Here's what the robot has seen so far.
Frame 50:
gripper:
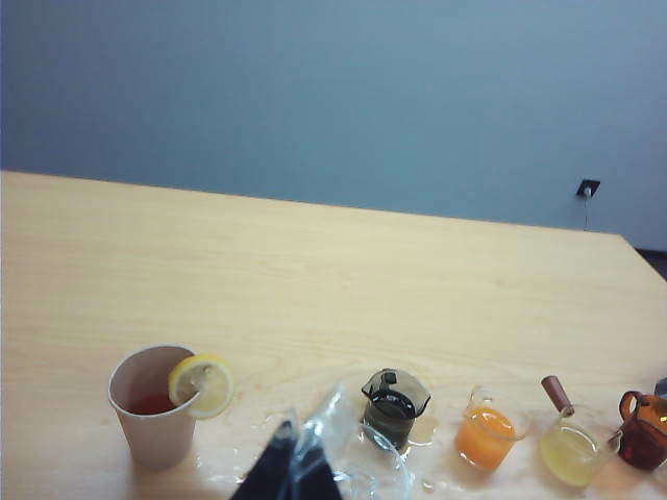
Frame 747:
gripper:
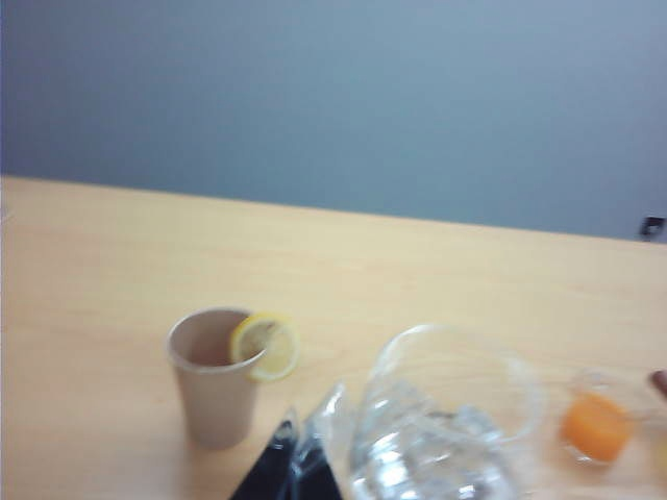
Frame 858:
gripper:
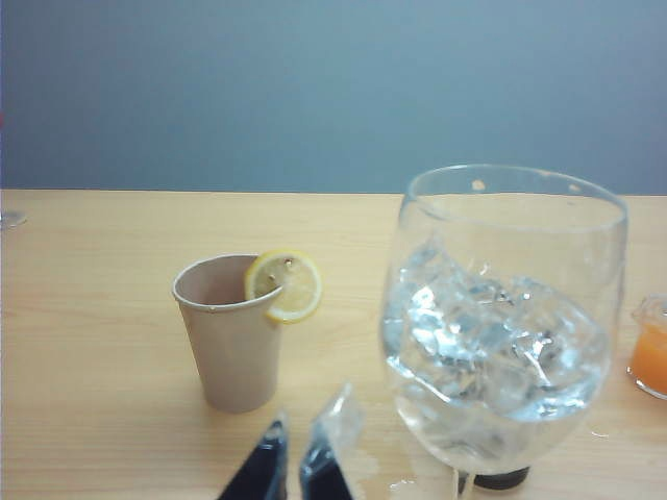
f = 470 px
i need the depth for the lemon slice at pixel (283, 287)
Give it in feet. 1.0
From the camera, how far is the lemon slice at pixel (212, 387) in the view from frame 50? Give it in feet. 1.3
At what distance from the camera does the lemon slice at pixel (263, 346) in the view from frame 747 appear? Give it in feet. 1.1
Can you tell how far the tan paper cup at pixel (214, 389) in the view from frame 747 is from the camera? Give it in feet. 1.1
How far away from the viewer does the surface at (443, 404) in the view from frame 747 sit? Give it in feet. 1.5
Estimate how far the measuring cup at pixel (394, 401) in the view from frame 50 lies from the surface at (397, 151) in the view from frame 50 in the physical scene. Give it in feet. 5.1
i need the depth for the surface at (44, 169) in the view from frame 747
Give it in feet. 5.9
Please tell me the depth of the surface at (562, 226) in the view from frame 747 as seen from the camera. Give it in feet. 6.6
